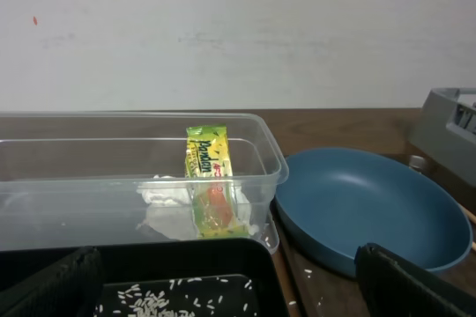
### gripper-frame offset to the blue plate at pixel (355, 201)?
Right by 16.6 cm, down by 14.1 cm and forward by 23.9 cm

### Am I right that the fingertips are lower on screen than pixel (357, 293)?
No

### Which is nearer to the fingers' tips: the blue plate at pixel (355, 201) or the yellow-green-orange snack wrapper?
The yellow-green-orange snack wrapper

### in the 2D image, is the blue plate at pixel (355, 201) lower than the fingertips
No

